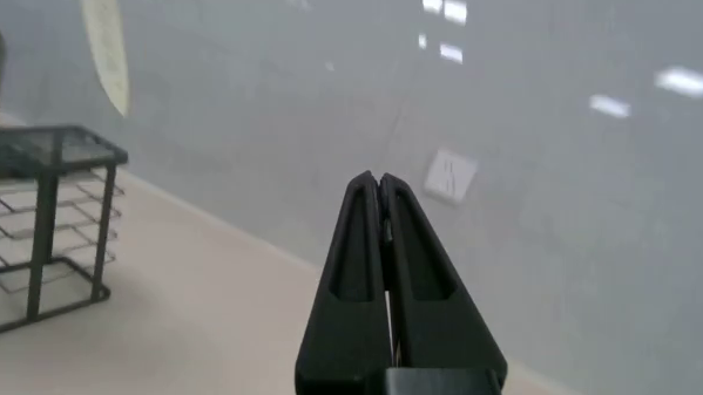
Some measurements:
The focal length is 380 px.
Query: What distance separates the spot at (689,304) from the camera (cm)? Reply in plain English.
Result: It's 69 centimeters away.
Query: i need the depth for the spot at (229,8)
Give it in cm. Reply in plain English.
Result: Approximately 80 centimeters.
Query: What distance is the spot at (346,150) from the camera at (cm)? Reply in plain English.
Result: The depth is 81 centimeters.
